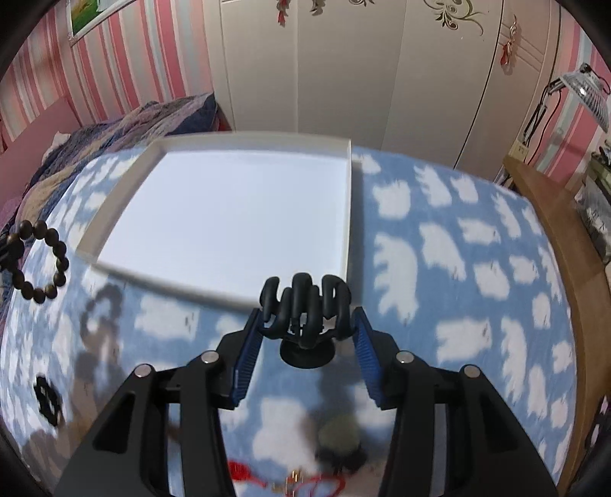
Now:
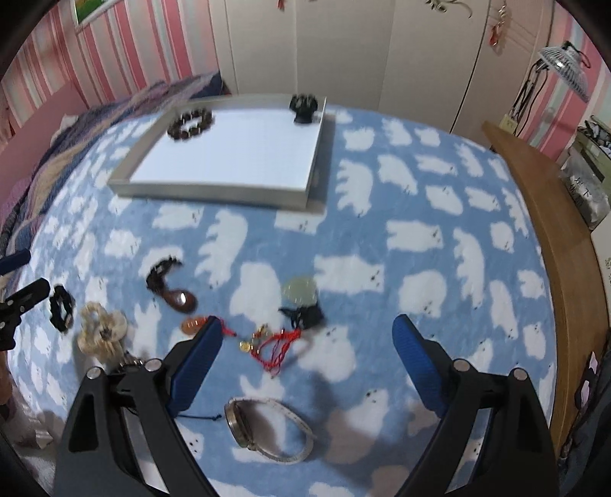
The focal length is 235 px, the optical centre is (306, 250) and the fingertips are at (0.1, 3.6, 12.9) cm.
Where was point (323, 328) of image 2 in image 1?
[367, 464]
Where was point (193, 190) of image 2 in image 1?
[182, 288]
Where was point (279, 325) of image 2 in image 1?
[316, 468]
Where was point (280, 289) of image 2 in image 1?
[315, 432]
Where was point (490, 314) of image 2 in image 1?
[526, 404]
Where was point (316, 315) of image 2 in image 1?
[359, 459]
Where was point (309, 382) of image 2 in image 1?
out of view
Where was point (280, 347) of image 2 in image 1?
[319, 489]
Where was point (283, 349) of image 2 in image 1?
[322, 490]
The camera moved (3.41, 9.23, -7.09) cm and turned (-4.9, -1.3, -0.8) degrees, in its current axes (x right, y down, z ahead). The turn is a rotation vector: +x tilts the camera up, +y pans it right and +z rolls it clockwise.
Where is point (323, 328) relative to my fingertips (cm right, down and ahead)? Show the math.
Same point in image 1: (367, 464)
Lens distortion: too large to triangulate
Depth by eye ≈ 21.1 cm
Right of the camera ≈ 1.6 cm
Down from the camera ≈ 7.3 cm
From the fingertips = (right, down, depth) - fingertips = (1.6, 7.3, 21.1) - (0.1, 3.6, 12.9) = (1.5, 3.7, 8.2) cm
If I closed now, would that point be between the fingertips? no
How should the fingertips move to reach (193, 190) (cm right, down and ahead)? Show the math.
Same point in image 1: (182, 288)
Lens distortion: too large to triangulate
Depth by eye ≈ 26.4 cm
Right of the camera ≈ -14.2 cm
Down from the camera ≈ -7.6 cm
From the fingertips = (right, down, depth) - fingertips = (-14.2, -7.6, 26.4) - (0.1, 3.6, 12.9) = (-14.3, -11.2, 13.5) cm
If I closed now, would that point be between the fingertips? no
